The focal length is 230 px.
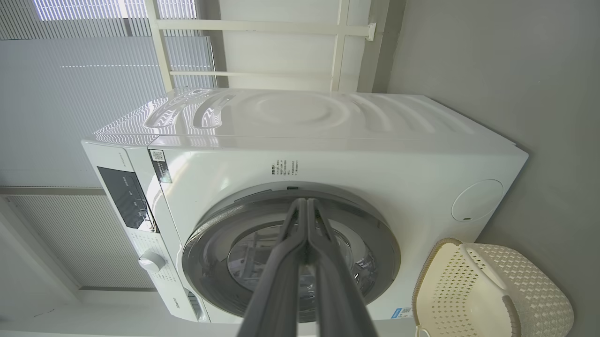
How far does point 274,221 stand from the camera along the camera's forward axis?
0.416 metres

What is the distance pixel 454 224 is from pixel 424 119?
0.231 m

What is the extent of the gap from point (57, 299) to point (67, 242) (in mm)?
663

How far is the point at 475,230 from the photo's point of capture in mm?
469

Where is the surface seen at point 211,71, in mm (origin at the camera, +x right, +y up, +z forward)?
(-397, 431, 1006)

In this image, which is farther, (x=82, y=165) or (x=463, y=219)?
(x=82, y=165)

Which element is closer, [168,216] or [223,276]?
[168,216]

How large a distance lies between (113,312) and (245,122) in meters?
2.283

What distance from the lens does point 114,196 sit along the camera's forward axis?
40.6 cm

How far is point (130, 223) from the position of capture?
442 mm

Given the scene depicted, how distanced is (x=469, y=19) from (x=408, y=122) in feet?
1.110

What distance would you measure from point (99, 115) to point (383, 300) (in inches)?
57.83

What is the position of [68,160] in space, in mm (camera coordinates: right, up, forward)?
(-1312, 40, 1227)

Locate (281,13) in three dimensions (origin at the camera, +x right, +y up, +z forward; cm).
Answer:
(-8.0, 64.3, 93.4)

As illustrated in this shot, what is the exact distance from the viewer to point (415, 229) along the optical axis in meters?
0.462

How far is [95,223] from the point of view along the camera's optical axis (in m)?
1.469

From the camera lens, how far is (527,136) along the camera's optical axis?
0.405 meters

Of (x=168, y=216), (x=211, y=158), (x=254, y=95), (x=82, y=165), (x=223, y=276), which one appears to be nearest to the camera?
(x=211, y=158)

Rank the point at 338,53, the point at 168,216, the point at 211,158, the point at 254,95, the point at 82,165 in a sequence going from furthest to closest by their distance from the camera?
1. the point at 82,165
2. the point at 338,53
3. the point at 254,95
4. the point at 168,216
5. the point at 211,158

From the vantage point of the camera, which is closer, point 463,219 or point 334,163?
point 334,163

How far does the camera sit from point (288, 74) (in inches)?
41.23

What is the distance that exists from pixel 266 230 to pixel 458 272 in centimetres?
43.6

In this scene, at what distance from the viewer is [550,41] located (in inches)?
14.07
